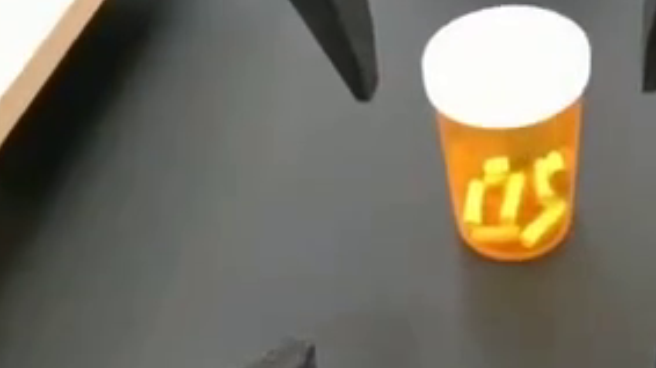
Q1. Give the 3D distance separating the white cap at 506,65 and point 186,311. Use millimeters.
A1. 130 millimeters.

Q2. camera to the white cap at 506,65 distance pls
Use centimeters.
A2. 20.2 centimeters.

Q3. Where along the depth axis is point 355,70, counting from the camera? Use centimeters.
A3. 20.1 centimeters.

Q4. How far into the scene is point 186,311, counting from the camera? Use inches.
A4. 9.9 inches.

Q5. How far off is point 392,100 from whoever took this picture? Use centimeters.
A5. 30.5 centimeters.

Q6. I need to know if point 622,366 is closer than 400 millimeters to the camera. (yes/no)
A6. Yes.

